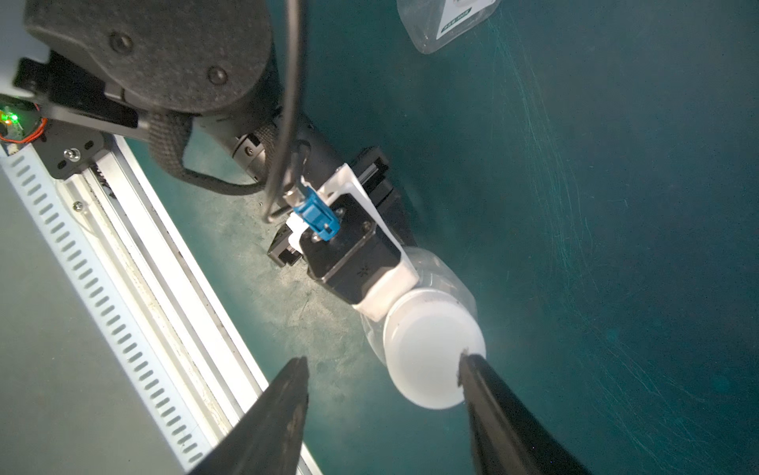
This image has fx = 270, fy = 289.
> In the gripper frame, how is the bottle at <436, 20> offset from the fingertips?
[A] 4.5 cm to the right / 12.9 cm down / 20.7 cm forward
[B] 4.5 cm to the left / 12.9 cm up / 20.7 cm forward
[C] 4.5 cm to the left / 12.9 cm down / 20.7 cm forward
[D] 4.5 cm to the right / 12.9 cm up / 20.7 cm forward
[D] 4.5 cm to the right / 12.9 cm up / 20.7 cm forward
